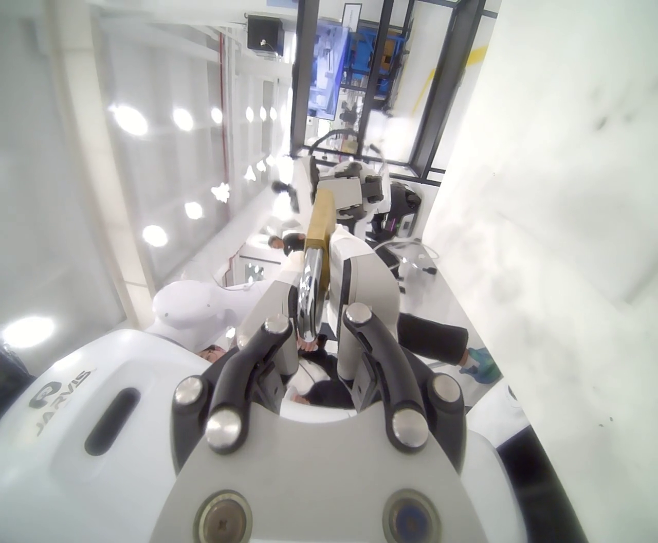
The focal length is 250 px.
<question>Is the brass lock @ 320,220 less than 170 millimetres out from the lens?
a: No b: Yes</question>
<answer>b: Yes</answer>
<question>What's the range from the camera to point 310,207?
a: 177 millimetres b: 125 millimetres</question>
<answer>a: 177 millimetres</answer>
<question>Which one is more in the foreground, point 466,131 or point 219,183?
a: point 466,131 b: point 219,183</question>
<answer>a: point 466,131</answer>
